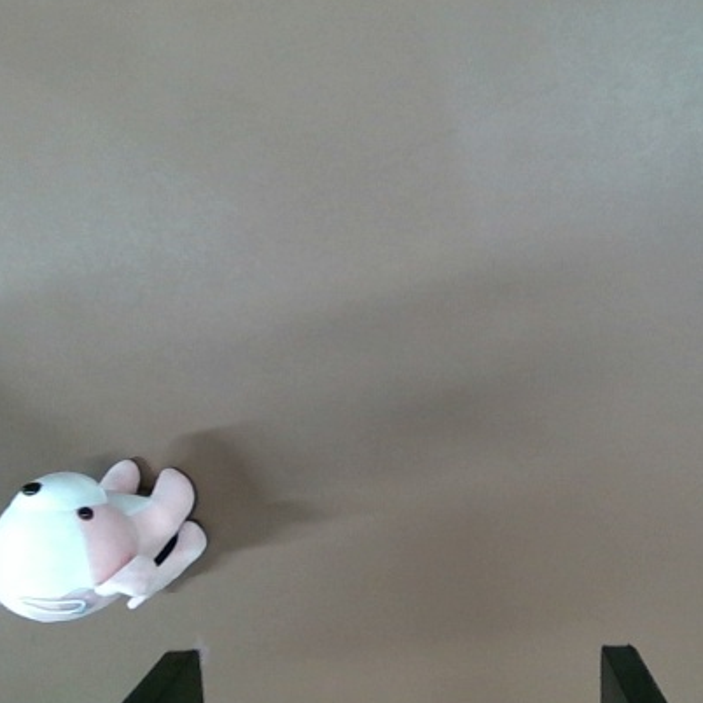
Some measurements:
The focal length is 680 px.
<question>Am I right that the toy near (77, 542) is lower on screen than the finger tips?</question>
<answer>No.</answer>
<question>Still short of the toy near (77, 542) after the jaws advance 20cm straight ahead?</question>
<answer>yes</answer>
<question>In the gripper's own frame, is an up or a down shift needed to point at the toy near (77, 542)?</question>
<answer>For pointing at the toy near (77, 542), the required vertical shift in the gripper's own frame is down.</answer>
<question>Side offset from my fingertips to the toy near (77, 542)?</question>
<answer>With respect to the gripper tips, the lateral displacement of the toy near (77, 542) is 26.6cm left.</answer>
